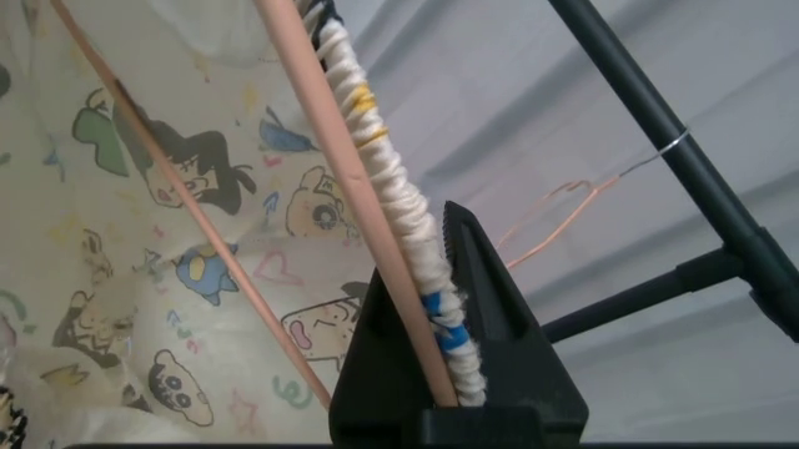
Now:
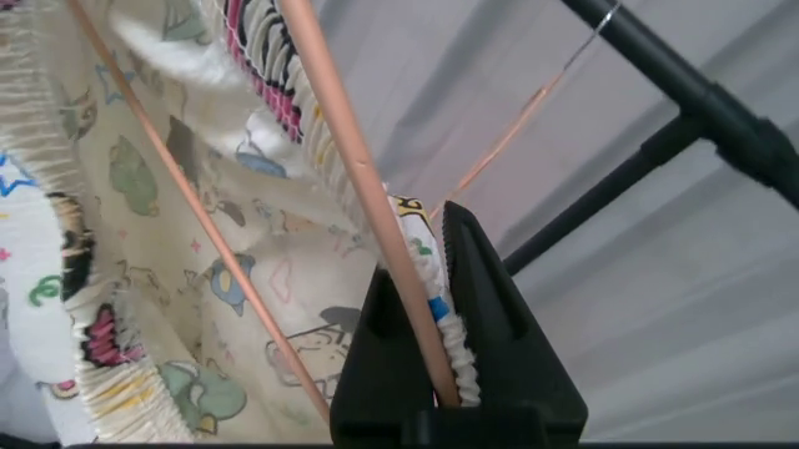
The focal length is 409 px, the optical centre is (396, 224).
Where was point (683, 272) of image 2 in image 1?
[675, 393]
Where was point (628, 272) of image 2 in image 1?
[619, 377]
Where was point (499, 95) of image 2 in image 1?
[533, 172]
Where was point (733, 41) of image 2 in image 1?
[770, 184]
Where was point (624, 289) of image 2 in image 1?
[611, 394]
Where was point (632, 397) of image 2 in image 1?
out of view
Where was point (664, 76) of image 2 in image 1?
[715, 209]
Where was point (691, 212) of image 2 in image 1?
[695, 335]
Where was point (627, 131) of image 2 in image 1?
[649, 240]
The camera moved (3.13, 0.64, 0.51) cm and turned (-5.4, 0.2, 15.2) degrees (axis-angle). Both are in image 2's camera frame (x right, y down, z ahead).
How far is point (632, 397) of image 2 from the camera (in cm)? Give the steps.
Same point in image 1: out of view, so can't triangulate
Depth by eye: about 111.1 cm
